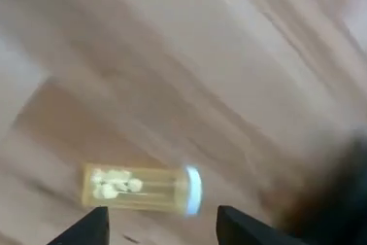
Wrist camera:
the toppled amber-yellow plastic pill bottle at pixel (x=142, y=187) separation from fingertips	3 in
